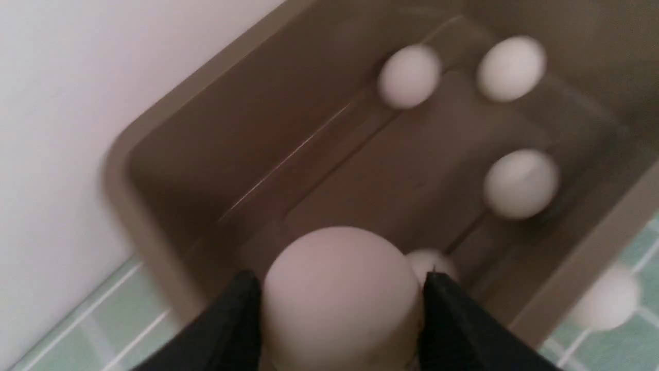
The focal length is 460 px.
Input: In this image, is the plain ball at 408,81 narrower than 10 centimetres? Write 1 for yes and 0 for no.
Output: 1
